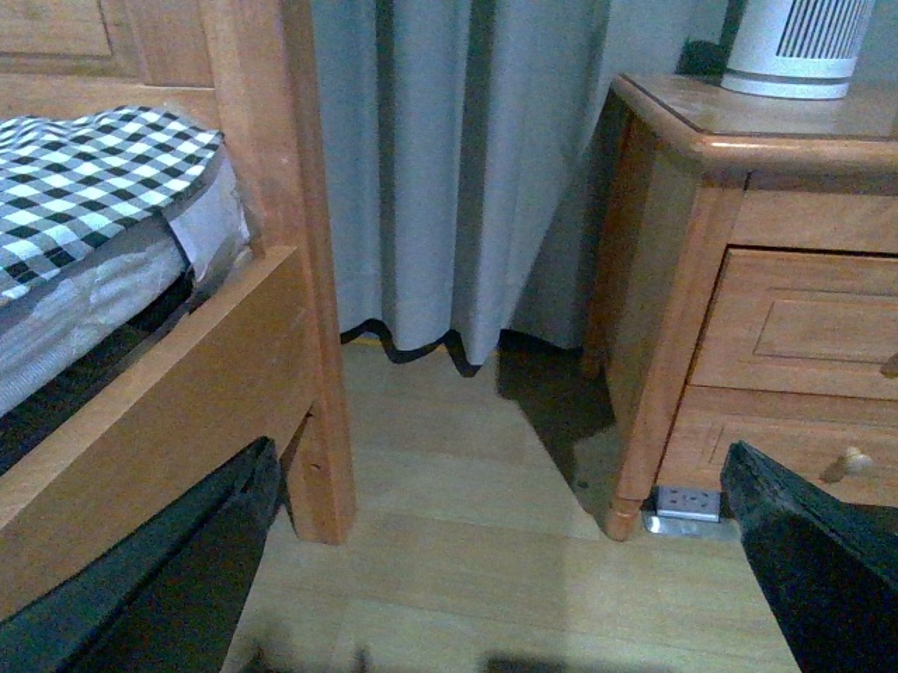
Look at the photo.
1. How should I move, left or right, to get my gripper in line with the wooden bed post at (303, 253)?
left
2. How far forward of the tool tip is the wooden bed post at (303, 253), along the tool axis? I need it in millimeters.
372
